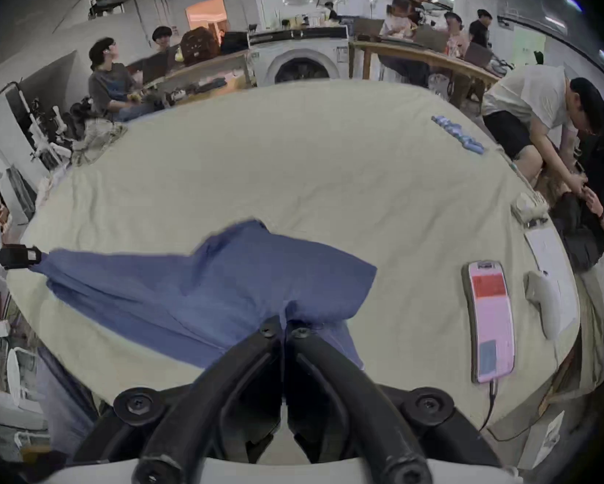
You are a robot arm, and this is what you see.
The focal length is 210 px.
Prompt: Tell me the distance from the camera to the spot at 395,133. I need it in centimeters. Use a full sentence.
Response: The spot at 395,133 appears at a camera distance of 42.0 cm.

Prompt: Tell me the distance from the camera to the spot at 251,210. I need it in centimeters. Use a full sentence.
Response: The spot at 251,210 appears at a camera distance of 30.9 cm.

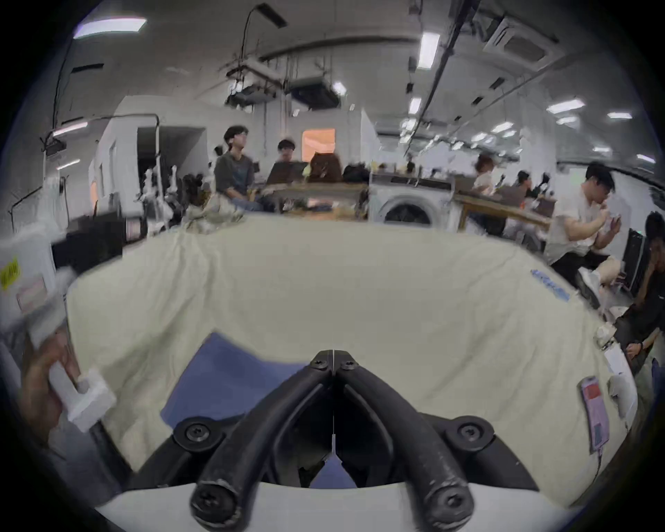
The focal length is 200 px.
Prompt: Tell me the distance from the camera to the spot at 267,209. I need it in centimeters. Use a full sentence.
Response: The spot at 267,209 appears at a camera distance of 187.2 cm.

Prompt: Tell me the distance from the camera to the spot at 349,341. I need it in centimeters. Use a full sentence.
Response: The spot at 349,341 appears at a camera distance of 27.6 cm.

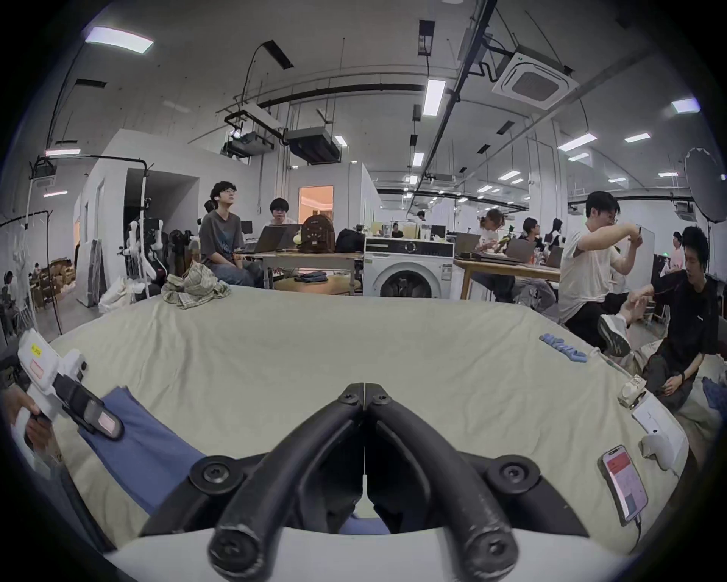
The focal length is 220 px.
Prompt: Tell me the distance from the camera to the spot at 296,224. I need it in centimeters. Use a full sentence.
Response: The spot at 296,224 appears at a camera distance of 168.5 cm.

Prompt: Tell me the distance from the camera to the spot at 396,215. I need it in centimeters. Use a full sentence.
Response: The spot at 396,215 appears at a camera distance of 751.9 cm.

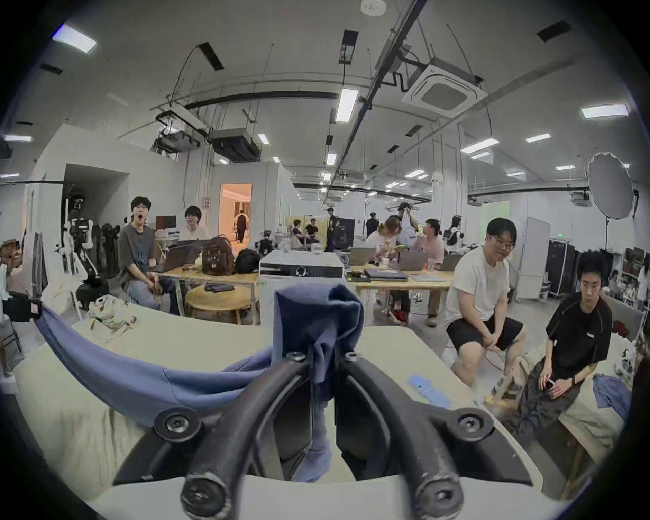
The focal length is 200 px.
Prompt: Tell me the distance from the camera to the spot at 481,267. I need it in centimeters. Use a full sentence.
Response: The spot at 481,267 appears at a camera distance of 97.9 cm.

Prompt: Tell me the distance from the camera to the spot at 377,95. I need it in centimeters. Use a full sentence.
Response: The spot at 377,95 appears at a camera distance of 425.3 cm.

